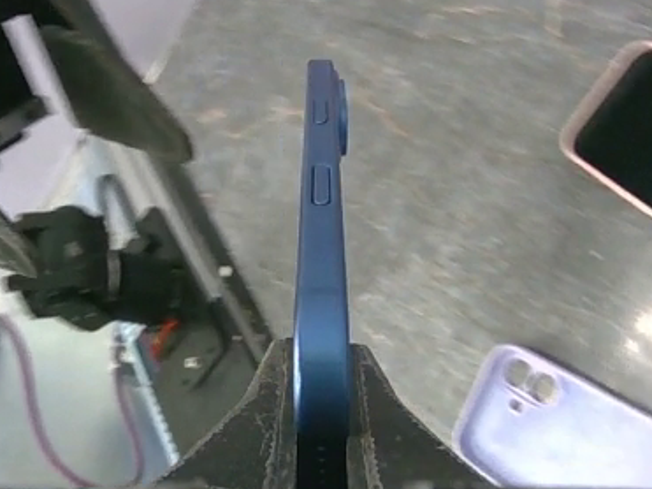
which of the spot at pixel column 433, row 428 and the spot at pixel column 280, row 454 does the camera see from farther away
the spot at pixel column 433, row 428
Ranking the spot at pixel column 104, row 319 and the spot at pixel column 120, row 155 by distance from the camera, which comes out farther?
the spot at pixel column 120, row 155
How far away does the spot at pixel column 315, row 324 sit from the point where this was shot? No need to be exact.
4in
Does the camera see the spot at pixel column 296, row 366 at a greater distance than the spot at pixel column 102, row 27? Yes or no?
no
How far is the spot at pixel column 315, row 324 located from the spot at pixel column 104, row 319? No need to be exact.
20in
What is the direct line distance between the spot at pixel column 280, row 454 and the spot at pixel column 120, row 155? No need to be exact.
29in
